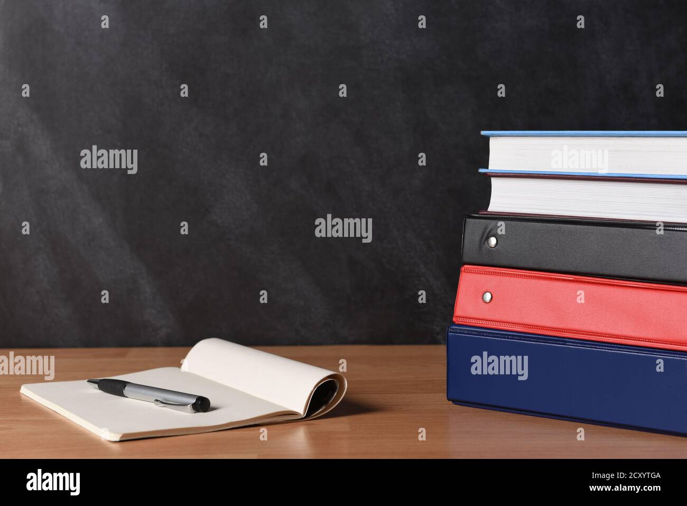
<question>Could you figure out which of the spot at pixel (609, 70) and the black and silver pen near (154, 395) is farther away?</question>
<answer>The spot at pixel (609, 70)</answer>
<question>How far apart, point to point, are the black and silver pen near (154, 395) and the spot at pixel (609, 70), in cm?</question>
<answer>75.8 centimetres</answer>
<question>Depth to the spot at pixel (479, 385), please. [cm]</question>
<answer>111.7 centimetres</answer>
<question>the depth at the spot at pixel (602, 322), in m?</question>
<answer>1.065 metres</answer>
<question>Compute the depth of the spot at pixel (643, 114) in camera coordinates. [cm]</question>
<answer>144.4 centimetres</answer>
